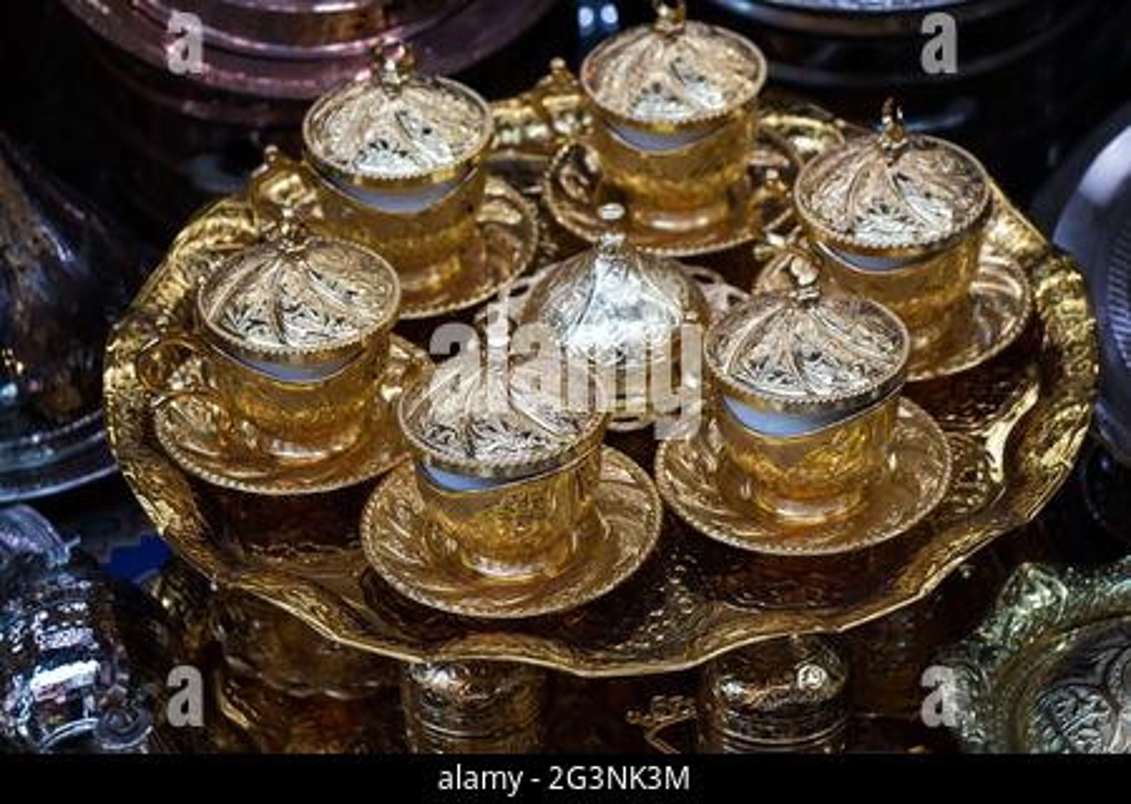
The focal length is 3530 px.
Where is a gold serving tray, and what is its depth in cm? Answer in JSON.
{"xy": [687, 569], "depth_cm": 134.5}
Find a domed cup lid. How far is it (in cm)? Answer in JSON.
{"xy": [808, 347], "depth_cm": 132.4}
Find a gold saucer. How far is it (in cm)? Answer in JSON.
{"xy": [511, 599], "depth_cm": 131.1}
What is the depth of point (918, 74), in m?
1.579
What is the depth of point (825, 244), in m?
1.408
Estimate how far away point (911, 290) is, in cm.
141.0
